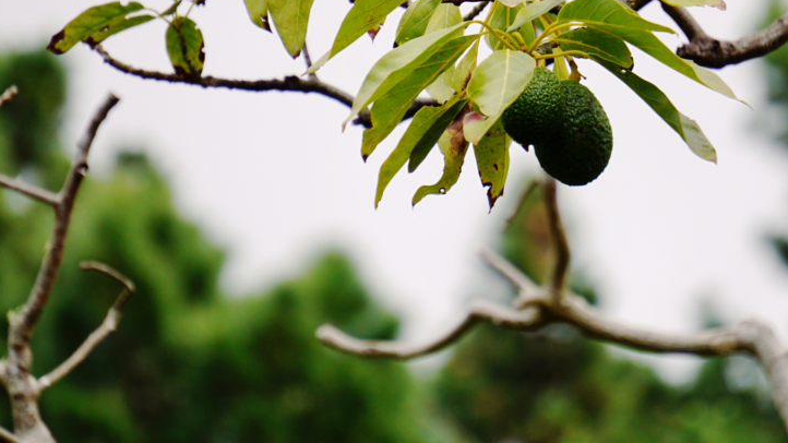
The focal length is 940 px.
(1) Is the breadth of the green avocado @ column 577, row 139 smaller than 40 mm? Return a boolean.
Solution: false
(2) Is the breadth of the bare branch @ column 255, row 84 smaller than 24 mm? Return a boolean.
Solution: true
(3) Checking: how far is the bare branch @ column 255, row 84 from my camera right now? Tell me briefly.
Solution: Around 956 mm.
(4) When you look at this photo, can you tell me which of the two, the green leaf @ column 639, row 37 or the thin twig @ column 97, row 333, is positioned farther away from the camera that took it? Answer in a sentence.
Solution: The thin twig lies farther out.
